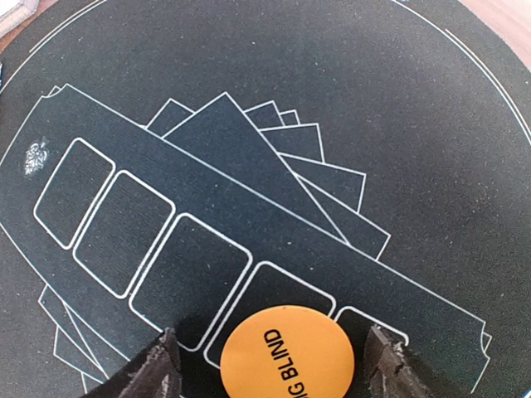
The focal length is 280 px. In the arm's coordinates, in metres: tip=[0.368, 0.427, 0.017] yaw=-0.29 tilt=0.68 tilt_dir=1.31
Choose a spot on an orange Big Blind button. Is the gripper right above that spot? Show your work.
Orange Big Blind button: pixel (288, 351)
Where the gripper would land: (274, 347)
Gap right in the picture ≈ 0.005 m
Gap up in the picture ≈ -0.002 m
Picture right, in the arm's axes = (cos(yaw), sin(yaw)) = (cos(-0.29), sin(-0.29)) = (0.958, -0.286)
Picture up, in the arm's axes = (-sin(yaw), cos(yaw)) = (0.286, 0.958)
Move = gap right * picture right + gap up * picture up = 0.005 * (0.958, -0.286) + (-0.002) * (0.286, 0.958) = (0.004, -0.003) m
Goal = tip + move = (0.368, 0.427) + (0.004, -0.003) = (0.372, 0.424) m
Length of the move = sqrt(0.004^2 + (-0.003)^2) = 0.005 m
Lined up (within 0.02 m)? 0.005 < 0.02, so yes
